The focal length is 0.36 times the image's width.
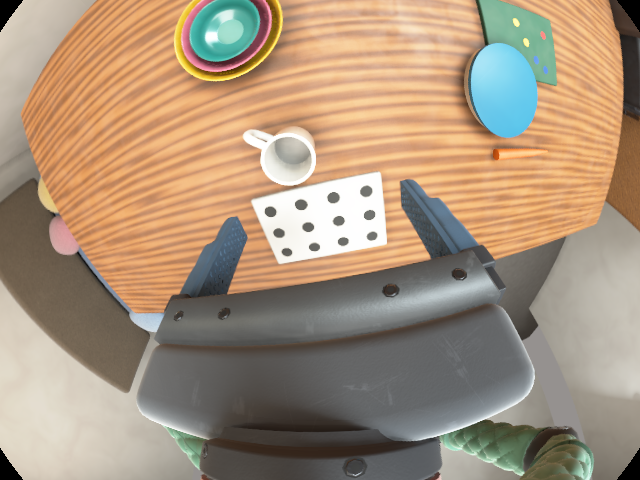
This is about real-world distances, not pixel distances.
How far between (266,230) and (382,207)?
0.686ft

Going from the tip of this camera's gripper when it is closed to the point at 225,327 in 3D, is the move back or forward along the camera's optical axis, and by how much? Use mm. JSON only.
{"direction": "back", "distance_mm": 91}

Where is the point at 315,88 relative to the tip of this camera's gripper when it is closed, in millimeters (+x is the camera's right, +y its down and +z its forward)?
(-5, -193, 124)

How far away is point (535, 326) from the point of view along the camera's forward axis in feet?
8.685

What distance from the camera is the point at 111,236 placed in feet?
1.382

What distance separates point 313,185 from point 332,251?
5.47 inches

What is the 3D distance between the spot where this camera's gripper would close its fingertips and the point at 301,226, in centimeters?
25.5

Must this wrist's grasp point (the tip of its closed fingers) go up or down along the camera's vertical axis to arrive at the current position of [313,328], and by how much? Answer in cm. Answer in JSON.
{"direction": "down", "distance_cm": 4.2}

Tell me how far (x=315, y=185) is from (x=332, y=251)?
5.45 inches

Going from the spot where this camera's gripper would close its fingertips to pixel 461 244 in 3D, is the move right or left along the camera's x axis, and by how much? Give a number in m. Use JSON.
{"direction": "right", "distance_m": 0.058}

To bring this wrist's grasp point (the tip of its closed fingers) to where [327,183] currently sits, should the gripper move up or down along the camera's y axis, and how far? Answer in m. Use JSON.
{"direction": "up", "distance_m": 0.069}

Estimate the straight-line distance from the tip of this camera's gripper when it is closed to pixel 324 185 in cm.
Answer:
21.7

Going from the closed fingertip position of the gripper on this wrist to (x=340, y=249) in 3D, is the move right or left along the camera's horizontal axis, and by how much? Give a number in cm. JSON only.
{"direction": "right", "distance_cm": 4.0}

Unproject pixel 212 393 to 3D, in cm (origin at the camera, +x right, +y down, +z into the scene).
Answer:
(-2.6, 3.8, 4.3)

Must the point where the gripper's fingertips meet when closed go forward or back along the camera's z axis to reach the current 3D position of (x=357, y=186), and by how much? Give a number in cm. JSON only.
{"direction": "forward", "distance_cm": 20.8}

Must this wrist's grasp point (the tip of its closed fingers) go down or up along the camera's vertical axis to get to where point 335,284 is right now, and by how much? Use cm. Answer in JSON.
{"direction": "down", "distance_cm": 3.3}

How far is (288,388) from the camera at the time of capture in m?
0.043

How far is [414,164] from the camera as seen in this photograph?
34.4 cm

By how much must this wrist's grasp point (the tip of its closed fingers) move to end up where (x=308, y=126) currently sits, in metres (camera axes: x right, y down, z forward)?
(-0.016, -0.147, 0.159)

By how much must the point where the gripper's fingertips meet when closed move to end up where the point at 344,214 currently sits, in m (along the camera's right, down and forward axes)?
(0.043, -0.024, 0.239)
